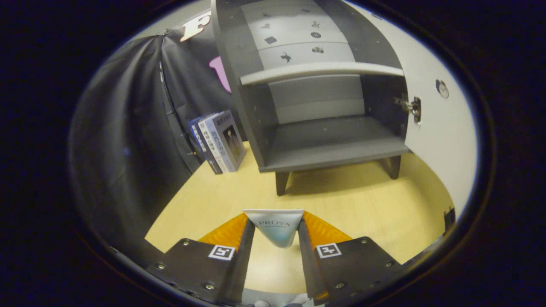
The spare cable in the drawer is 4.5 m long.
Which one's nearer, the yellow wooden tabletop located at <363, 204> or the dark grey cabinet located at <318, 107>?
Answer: the yellow wooden tabletop
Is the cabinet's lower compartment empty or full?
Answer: The cabinet's lower compartment is empty.
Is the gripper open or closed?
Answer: The gripper is closed around a pale item.
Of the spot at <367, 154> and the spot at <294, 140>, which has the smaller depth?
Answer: the spot at <367, 154>
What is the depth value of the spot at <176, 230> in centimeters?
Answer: 27.7 cm
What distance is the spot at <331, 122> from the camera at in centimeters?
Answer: 39.1 cm
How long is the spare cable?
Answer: The spare cable is 4.5 m long.
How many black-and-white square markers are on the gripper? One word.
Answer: Two
